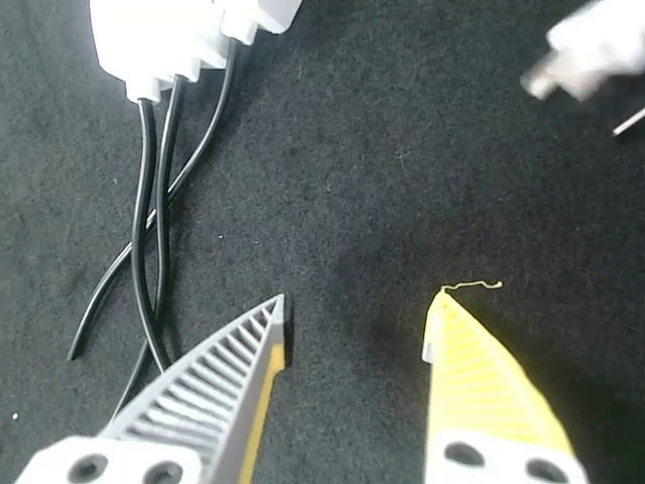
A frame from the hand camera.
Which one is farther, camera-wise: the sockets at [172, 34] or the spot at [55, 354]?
spot at [55, 354]
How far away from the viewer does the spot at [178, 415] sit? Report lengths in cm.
8.2
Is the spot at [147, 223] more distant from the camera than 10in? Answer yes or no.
No
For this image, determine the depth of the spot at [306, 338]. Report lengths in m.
0.149
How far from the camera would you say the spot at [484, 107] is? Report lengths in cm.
13.8
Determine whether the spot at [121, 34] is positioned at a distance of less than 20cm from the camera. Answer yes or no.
Yes
